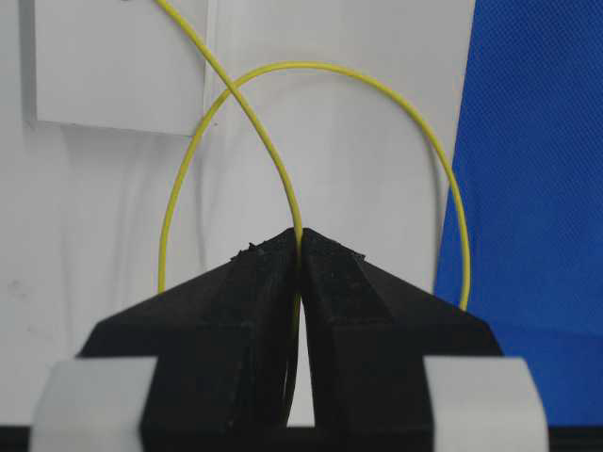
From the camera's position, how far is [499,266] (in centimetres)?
23.9

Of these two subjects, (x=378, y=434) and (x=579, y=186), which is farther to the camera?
(x=579, y=186)

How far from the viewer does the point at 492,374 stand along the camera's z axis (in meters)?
0.070

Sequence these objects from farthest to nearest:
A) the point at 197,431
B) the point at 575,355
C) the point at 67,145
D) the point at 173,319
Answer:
the point at 575,355
the point at 67,145
the point at 173,319
the point at 197,431

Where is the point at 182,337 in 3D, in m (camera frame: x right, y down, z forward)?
(-0.014, 0.015, 0.076)

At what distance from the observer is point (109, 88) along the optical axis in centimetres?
19.9

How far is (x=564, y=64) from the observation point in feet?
0.725

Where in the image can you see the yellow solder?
(298, 226)

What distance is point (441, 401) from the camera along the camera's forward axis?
6.7 cm

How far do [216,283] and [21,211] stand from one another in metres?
0.154

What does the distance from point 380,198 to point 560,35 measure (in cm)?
8.8

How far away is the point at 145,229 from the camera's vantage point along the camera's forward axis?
0.230m

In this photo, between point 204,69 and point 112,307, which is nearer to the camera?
point 204,69

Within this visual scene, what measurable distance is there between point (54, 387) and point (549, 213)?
21.0 centimetres

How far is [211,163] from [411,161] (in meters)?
0.076

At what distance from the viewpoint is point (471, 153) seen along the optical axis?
0.750 feet

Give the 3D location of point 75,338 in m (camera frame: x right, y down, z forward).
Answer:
(-0.086, 0.047, 0.239)

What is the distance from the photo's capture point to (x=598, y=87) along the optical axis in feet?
0.731
